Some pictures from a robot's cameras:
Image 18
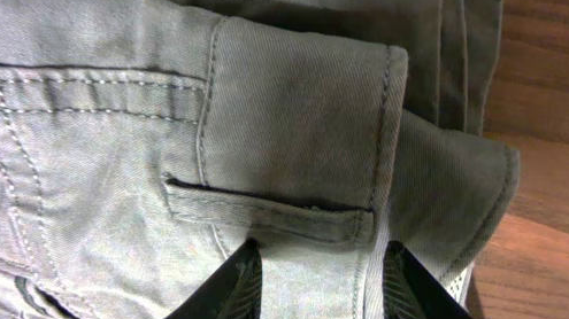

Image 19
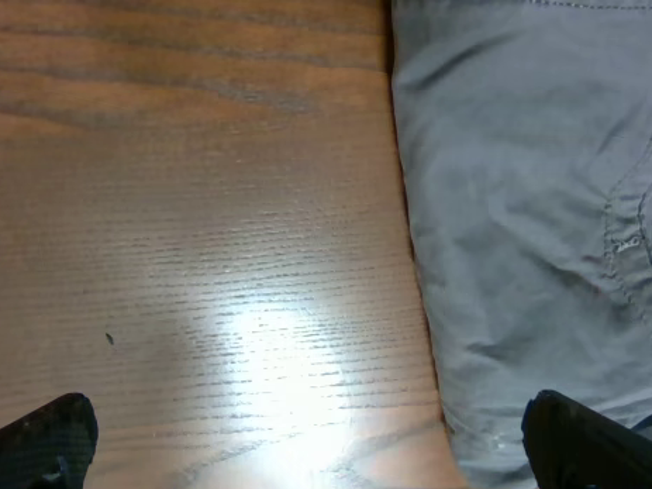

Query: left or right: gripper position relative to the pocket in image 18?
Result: right
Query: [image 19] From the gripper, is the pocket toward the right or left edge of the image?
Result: right
